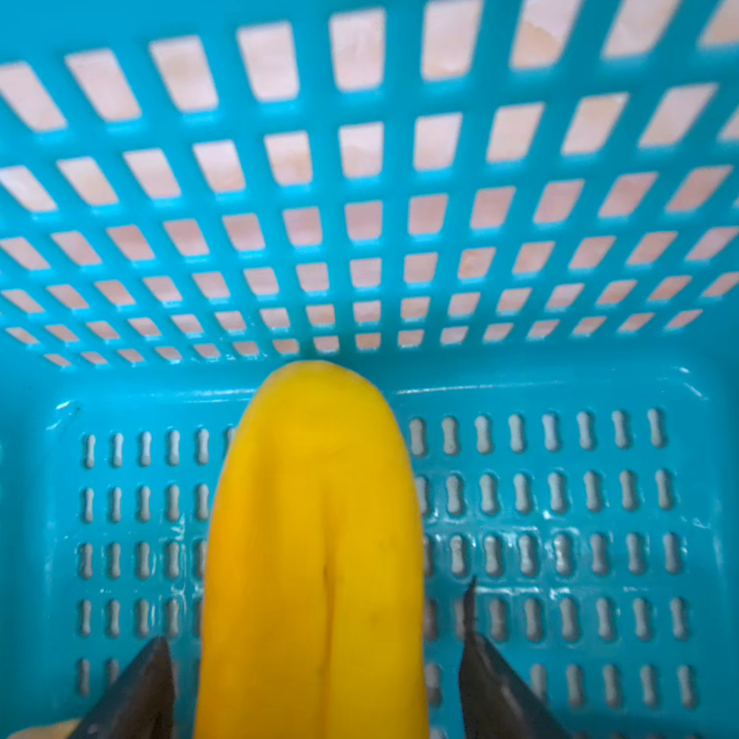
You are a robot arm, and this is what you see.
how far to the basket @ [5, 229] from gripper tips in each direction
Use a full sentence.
The fingertips need to go 5.4 centimeters left, 7.5 centimeters up and 2.6 centimeters forward.
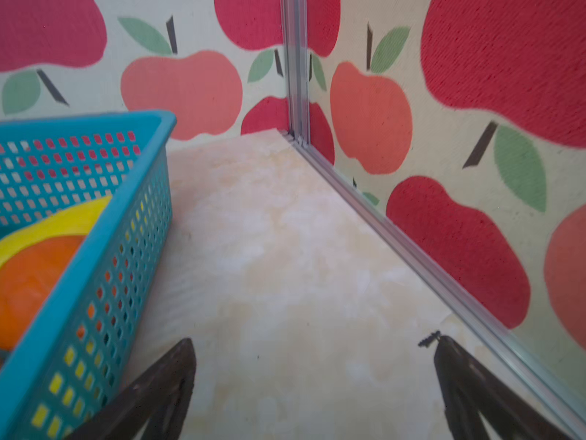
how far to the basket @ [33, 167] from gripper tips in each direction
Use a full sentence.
The fingertips need to go 27.6 centimeters left, 1.3 centimeters up and 17.7 centimeters forward.
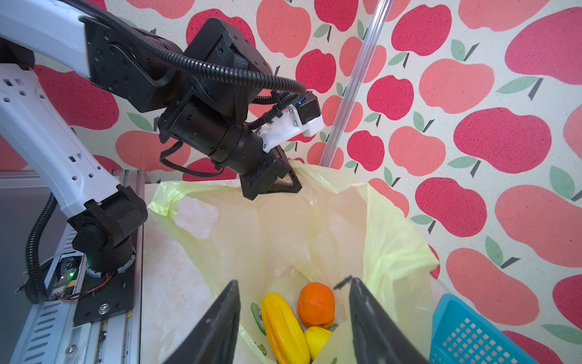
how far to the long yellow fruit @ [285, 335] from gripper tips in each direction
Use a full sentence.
The fingertips need to go 1.0 centimeters left, 28.6 centimeters down and 12.5 centimeters forward.
